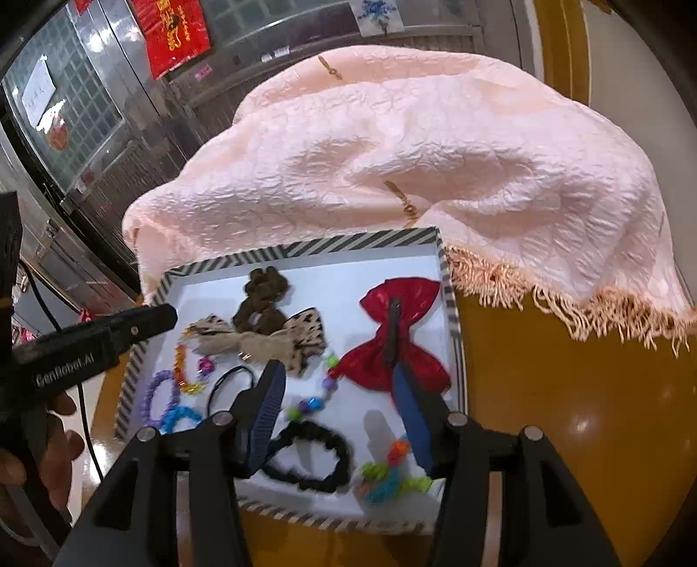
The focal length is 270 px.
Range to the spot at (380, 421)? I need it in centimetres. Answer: 17.7 cm.
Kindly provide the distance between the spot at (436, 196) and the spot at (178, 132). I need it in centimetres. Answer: Looks like 62.3 cm.
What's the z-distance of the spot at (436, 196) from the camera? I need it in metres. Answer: That's 0.233 m.
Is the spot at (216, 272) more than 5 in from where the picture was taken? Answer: yes
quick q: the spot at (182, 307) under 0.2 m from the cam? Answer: no
